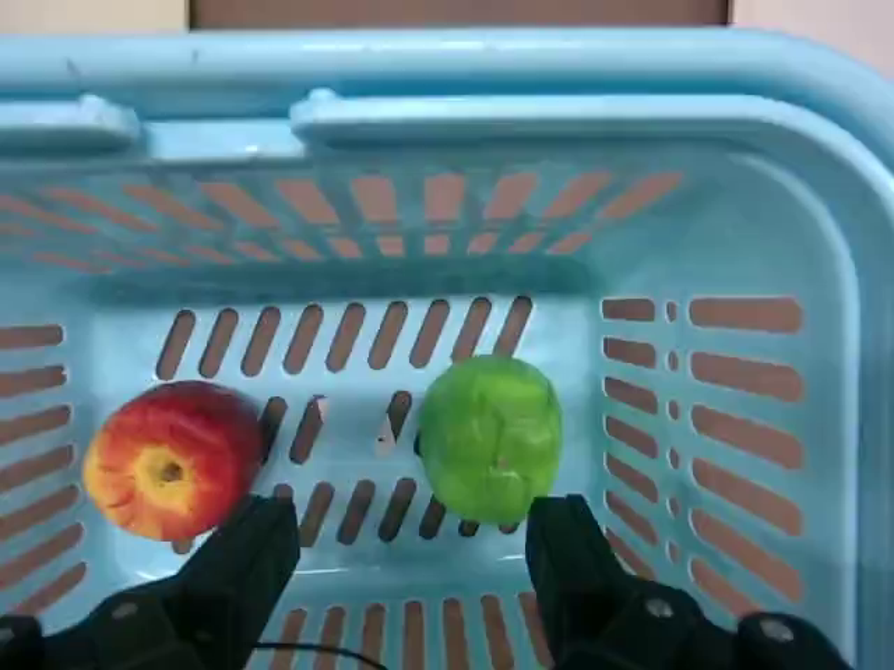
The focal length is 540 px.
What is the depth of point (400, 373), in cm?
28.3
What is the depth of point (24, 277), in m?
0.22
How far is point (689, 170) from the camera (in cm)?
13.6
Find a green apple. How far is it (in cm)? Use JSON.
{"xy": [488, 434], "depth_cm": 21.8}
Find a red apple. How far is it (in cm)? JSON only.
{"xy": [169, 458], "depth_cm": 22.0}
